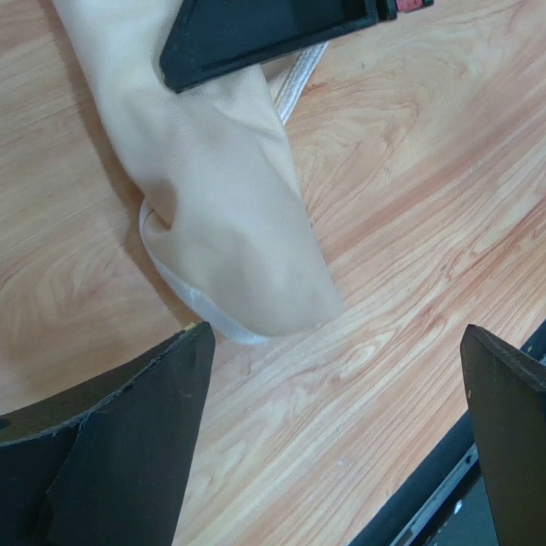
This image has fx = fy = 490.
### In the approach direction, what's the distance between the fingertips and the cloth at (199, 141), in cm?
7.2 cm

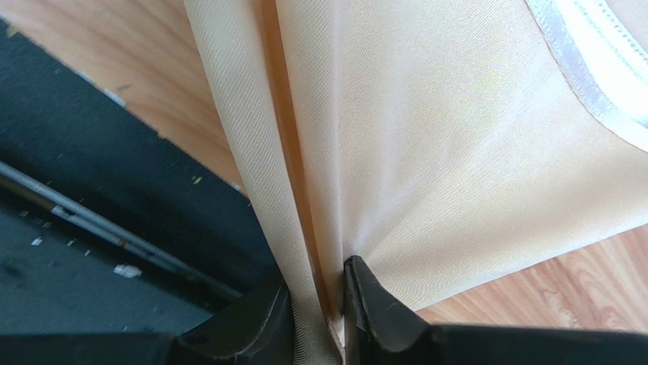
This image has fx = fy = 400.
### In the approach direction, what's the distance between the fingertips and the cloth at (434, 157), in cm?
2.8 cm

